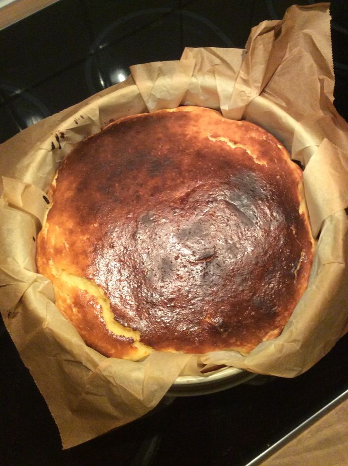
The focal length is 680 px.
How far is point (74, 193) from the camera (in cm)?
62.2
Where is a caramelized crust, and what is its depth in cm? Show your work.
Location: (177, 235)
Edge pixels: (39, 252), (305, 218)
Size in pixels = sqrt((305 - 39)^2 + (252 - 218)^2) = 268 px
Real size ≈ 23.5 cm
Distance from the camera = focal length * real size / size in pixels = 680 * 23.5 / 268 = 59.6 cm
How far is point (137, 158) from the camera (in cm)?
62.6
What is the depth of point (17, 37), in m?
0.75
